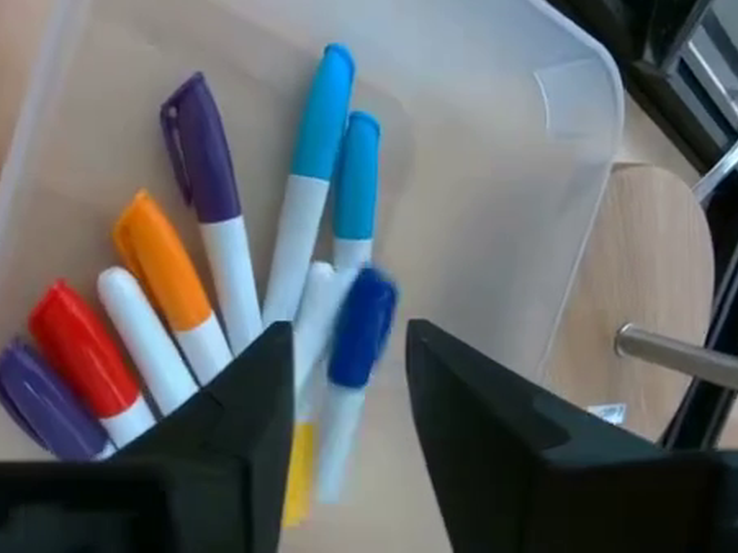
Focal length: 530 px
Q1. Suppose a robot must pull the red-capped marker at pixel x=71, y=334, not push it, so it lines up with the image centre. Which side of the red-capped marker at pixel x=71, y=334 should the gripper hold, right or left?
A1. Right.

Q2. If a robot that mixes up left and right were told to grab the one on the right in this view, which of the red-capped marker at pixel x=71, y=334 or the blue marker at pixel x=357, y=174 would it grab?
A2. The red-capped marker.

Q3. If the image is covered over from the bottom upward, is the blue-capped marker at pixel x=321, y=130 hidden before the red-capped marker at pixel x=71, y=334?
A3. No.

